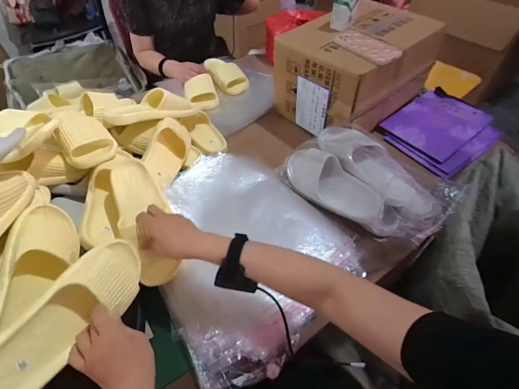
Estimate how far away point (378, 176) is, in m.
0.651
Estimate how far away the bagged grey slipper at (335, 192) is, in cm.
69.8
